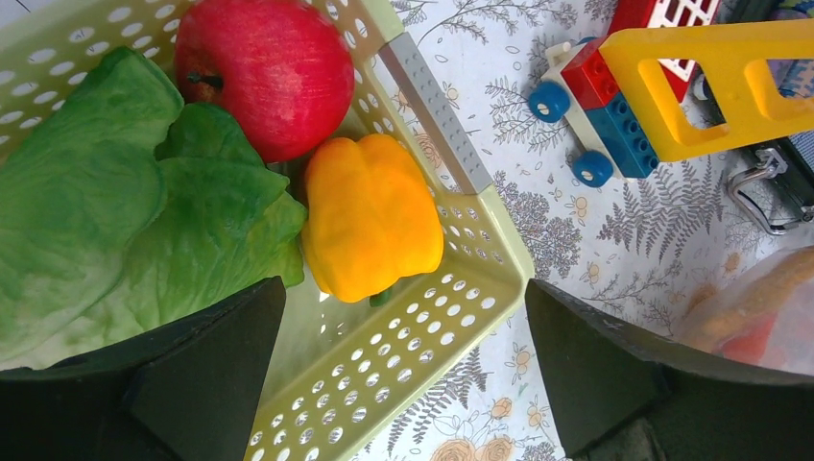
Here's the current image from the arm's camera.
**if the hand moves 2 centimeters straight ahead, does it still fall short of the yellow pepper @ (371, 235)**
yes

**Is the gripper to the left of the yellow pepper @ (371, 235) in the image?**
no

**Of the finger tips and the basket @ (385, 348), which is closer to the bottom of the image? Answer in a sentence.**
The basket @ (385, 348) is closer to the bottom edge than the finger tips.

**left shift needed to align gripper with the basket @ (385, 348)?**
yes

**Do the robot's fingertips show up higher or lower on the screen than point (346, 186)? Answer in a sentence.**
In the photo, the robot's fingertips appear lower than point (346, 186).

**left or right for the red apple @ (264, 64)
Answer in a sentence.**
To reach the red apple @ (264, 64), the hand has to go left.

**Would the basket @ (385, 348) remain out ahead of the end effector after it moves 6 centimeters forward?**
no

